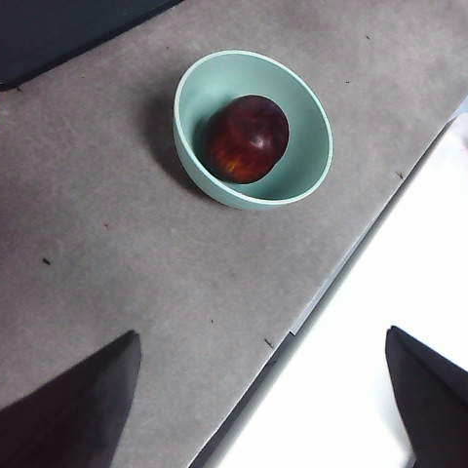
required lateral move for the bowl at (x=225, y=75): Left
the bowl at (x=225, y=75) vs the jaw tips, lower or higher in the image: Higher
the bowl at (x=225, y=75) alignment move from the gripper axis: Left 1.2in; up 2.6in
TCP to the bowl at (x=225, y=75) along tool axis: 9.9in
